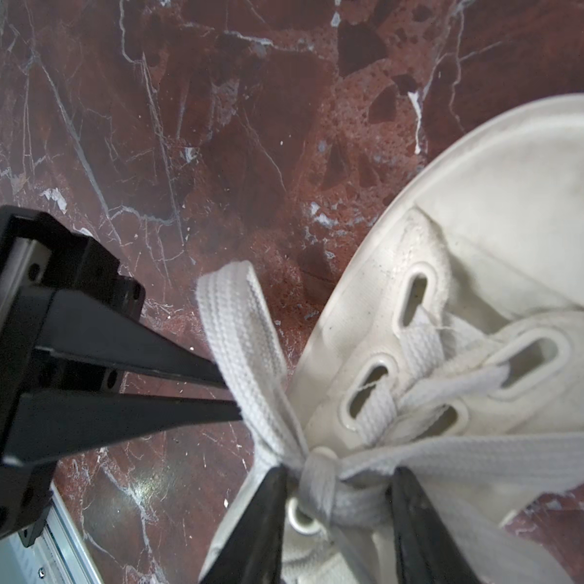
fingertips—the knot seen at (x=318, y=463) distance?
0.7 centimetres
